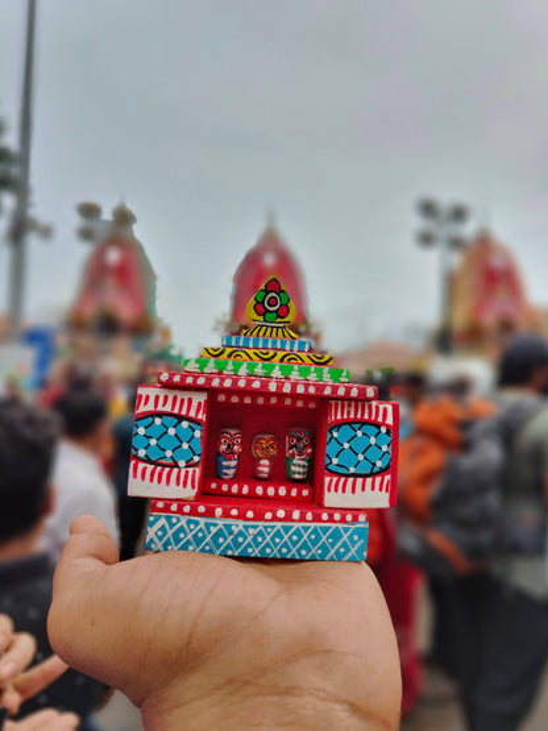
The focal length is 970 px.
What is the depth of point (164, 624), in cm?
24.5
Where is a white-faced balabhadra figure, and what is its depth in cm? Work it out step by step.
Pixel: (228, 452)
Opposite edges: (225, 478), (231, 427)
Span in the image = sqrt((231 - 225)^2 + (478 - 427)^2) = 51 px
Actual span ≈ 1.6 cm
Depth = focal length * actual span / span in the image = 970 * 1.6 / 51 = 30.4 cm
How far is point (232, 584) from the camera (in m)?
0.252
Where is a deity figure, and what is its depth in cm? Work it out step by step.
Pixel: (298, 453)
Opposite edges: (297, 481), (299, 428)
Span in the image = sqrt((299 - 297)^2 + (481 - 428)^2) = 53 px
Actual span ≈ 1.6 cm
Depth = focal length * actual span / span in the image = 970 * 1.6 / 53 = 29.3 cm
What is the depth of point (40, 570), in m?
0.373
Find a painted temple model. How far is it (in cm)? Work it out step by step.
Pixel: (264, 448)
Opposite edges: (135, 440), (395, 456)
Span in the image = sqrt((395 - 135)^2 + (456 - 440)^2) = 260 px
Actual span ≈ 7.6 cm
Depth = focal length * actual span / span in the image = 970 * 7.6 / 260 = 28.4 cm
